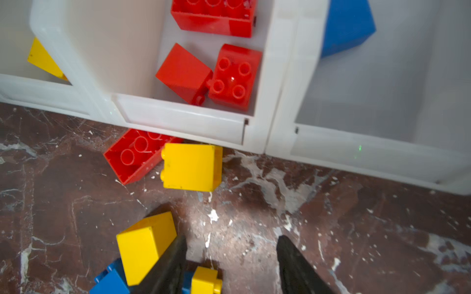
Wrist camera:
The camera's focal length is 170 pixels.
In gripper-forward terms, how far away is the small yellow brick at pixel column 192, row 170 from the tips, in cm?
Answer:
About 3.9 cm, forward only.
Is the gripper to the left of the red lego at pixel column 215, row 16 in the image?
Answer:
No
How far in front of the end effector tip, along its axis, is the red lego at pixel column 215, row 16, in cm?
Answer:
Around 9.0 cm to go.
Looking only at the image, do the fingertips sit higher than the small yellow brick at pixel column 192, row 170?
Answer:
No.
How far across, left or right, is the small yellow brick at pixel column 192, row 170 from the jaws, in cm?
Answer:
Just about 2.9 cm to the left.
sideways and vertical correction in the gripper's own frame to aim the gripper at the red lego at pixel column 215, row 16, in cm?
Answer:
It's 1.3 cm to the left and 11.5 cm up.
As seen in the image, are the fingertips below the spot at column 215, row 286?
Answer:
No.
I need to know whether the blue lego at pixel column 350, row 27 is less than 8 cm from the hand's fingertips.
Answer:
No
